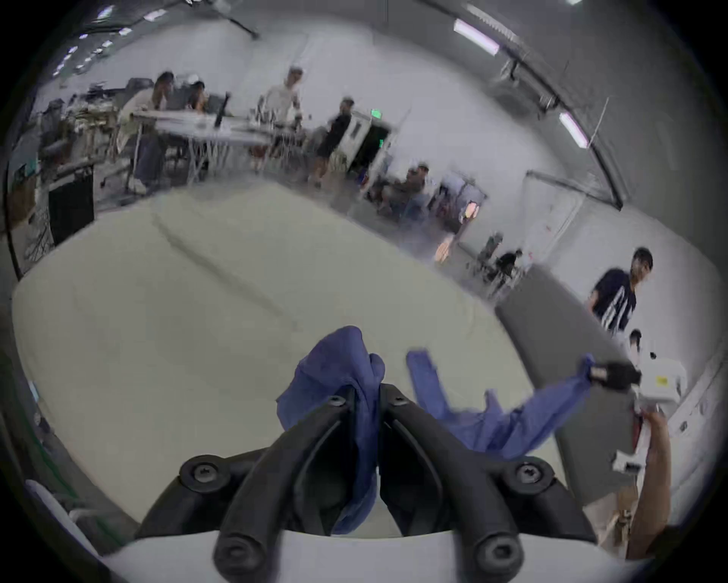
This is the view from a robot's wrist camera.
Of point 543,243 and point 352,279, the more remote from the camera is point 543,243.
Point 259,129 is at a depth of 4.9 feet.
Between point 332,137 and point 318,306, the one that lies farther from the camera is point 332,137.
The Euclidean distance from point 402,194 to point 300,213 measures 11.1 feet.
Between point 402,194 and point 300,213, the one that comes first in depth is point 300,213.
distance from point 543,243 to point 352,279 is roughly 27.8 feet
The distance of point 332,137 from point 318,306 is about 13.0 feet.
